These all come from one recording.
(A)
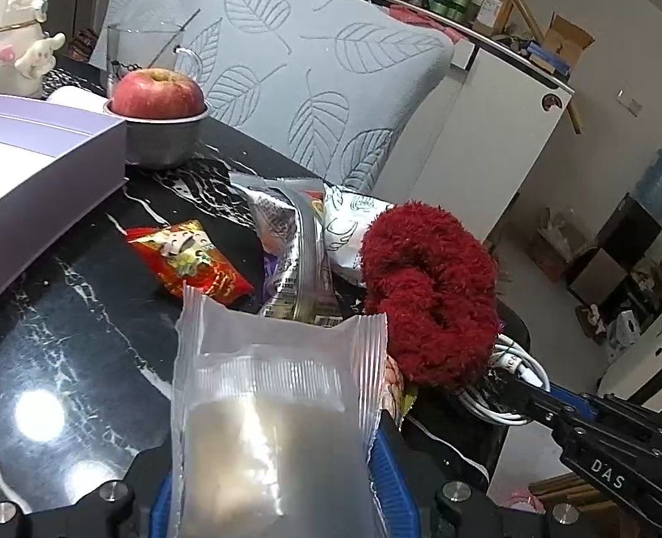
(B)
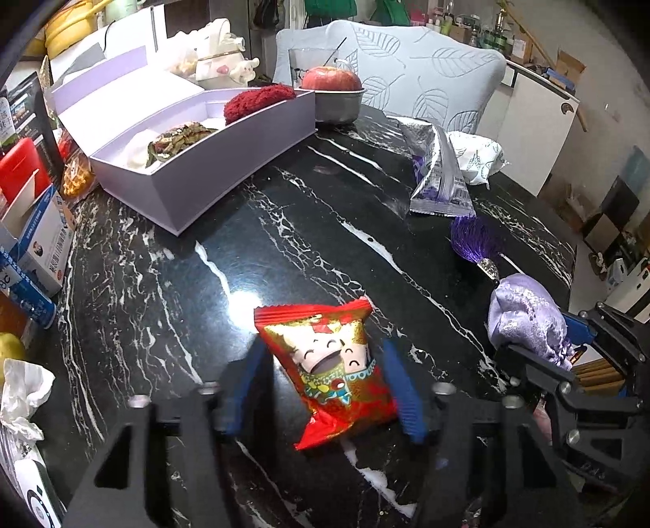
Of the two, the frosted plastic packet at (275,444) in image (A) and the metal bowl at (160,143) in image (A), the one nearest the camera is the frosted plastic packet.
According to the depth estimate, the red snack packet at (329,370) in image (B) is 86 millimetres from the camera.
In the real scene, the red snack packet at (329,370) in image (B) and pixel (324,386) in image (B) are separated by 7 millimetres, point to point.
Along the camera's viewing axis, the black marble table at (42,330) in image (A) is 167 millimetres out.
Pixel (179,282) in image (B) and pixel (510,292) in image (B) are 206 millimetres apart.
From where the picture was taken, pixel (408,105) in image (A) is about 469 millimetres away.
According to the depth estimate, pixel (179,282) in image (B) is 150 millimetres from the camera.
